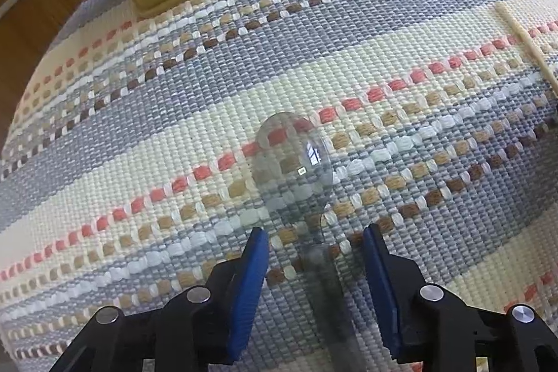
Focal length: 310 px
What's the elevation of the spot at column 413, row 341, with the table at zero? 5.7 centimetres
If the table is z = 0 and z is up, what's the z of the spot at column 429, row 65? 0.0 centimetres
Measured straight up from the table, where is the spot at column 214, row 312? 5.1 centimetres
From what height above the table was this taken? 13.3 centimetres
